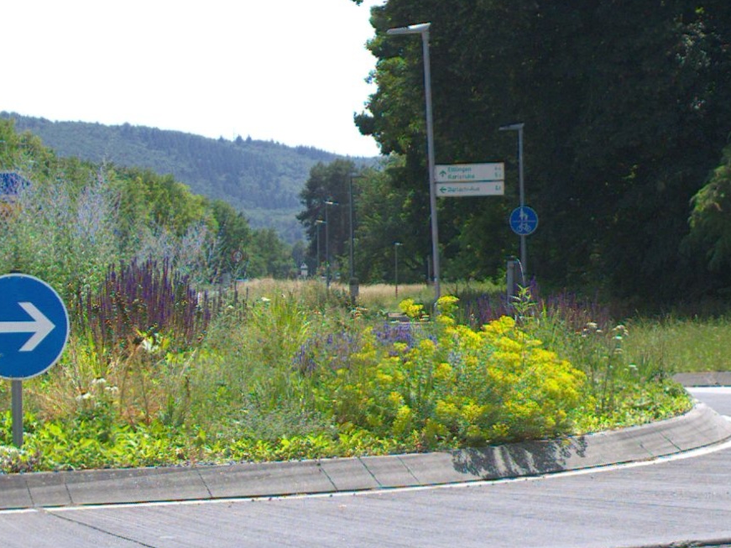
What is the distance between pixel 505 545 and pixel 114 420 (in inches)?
137

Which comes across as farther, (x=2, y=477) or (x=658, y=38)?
(x=658, y=38)

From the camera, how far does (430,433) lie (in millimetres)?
16721

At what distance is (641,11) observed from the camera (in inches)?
2492

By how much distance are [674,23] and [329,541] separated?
50.2 metres

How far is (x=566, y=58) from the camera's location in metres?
69.5

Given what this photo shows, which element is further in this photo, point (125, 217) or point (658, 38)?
point (658, 38)

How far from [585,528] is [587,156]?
52.0 m

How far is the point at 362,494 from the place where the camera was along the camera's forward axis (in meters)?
15.7

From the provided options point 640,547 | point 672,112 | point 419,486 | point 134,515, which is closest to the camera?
point 640,547

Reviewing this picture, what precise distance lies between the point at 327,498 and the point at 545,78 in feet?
179

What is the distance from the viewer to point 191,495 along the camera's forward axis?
15.2 m

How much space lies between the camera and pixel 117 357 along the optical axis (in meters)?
17.9

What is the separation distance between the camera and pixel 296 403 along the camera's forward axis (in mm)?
16896

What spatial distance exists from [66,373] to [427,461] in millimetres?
2099

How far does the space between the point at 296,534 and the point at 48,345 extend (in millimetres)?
2956

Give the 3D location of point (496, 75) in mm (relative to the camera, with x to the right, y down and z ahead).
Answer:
(3005, -4543, 66044)

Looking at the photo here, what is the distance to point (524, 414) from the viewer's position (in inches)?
660

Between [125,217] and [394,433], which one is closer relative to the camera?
[394,433]

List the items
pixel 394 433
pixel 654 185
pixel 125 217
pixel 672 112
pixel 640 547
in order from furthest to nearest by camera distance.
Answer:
pixel 654 185
pixel 672 112
pixel 125 217
pixel 394 433
pixel 640 547

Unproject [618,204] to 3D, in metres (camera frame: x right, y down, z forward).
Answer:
(5.78, -1.58, 65.42)

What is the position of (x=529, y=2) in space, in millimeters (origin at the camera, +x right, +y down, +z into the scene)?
(3448, -5657, 60170)

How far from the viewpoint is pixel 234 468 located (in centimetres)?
1555
